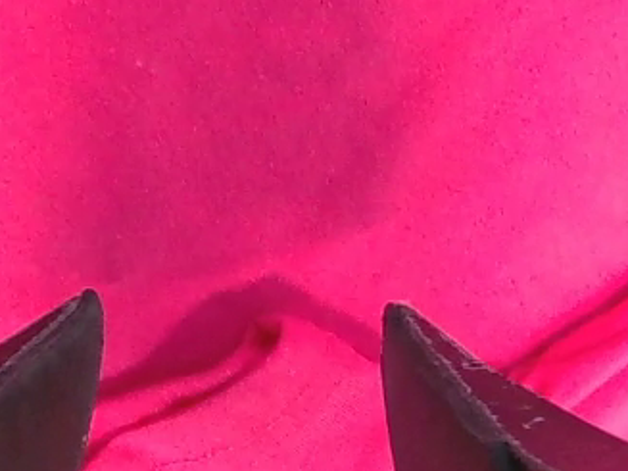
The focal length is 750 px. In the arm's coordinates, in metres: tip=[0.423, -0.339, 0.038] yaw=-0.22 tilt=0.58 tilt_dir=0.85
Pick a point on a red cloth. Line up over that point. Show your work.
Red cloth: pixel (254, 50)
Going straight down, the gripper lands at: (216, 274)
Offset right in the image: about 0.009 m
Offset up in the image: about 0.049 m
Image right, in the arm's axes = (cos(yaw), sin(yaw)) = (cos(-0.22), sin(-0.22)) = (0.976, -0.218)
Image up, in the arm's axes = (-sin(yaw), cos(yaw)) = (0.218, 0.976)
Move = offset right * image right + offset up * image up = 0.009 * (0.976, -0.218) + 0.049 * (0.218, 0.976) = (0.019, 0.046) m
Target = tip + move = (0.423, -0.339) + (0.019, 0.046) = (0.442, -0.293) m
Length of the move = sqrt(0.019^2 + 0.046^2) = 0.050 m
Lined up before the move (within 0.02 m)? 0.050 >= 0.02, so no
